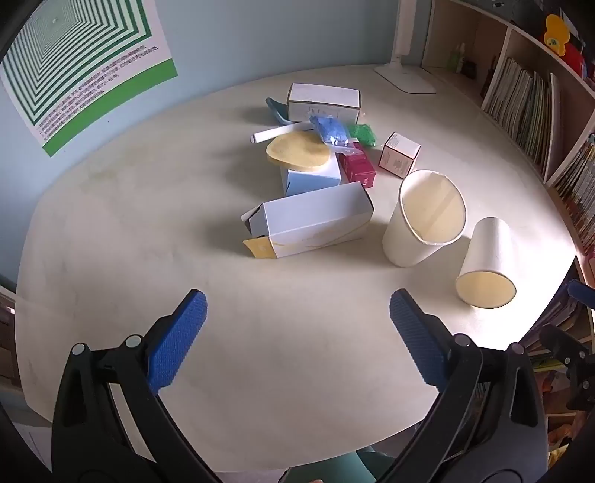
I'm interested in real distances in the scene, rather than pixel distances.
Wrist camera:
straight-line distance the spot at (365,91) to the spot at (301,304): 48 centimetres
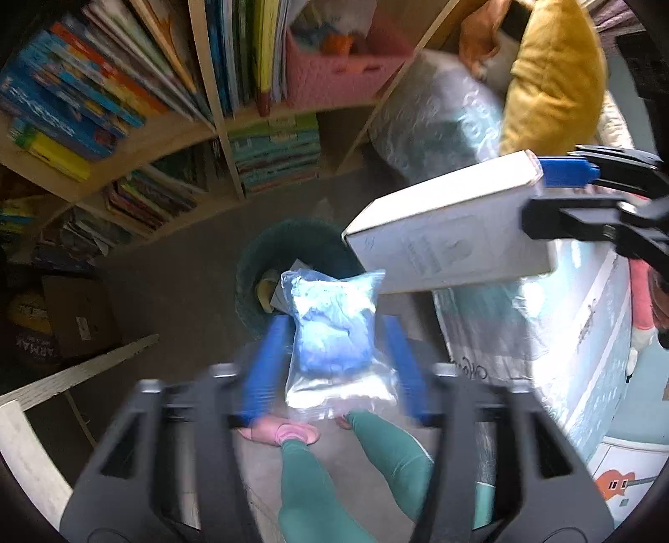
straight-line distance the spot at (228,218) to the spot at (318,355): 68 centimetres
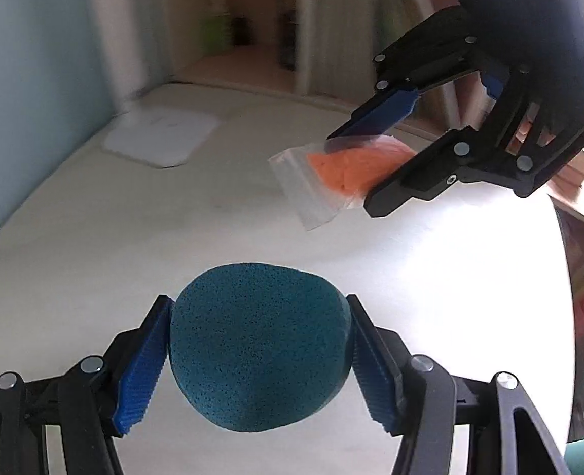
straight-line distance the spot at (74,139) to the spot at (179,455): 47 centimetres
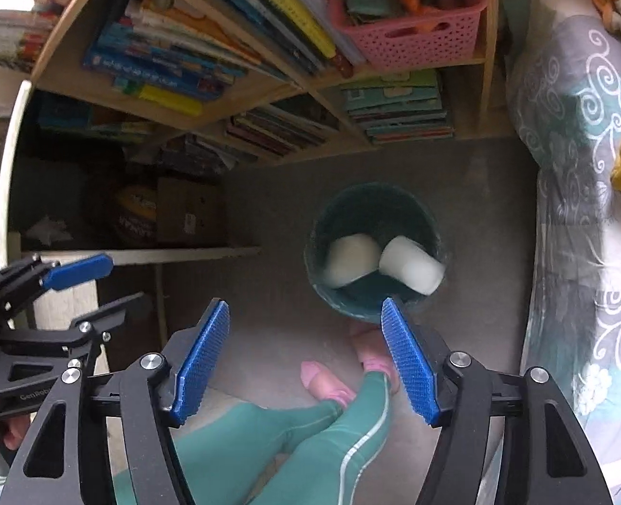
straight-line distance the spot at (127,381) to the spot at (465,310): 75 centimetres
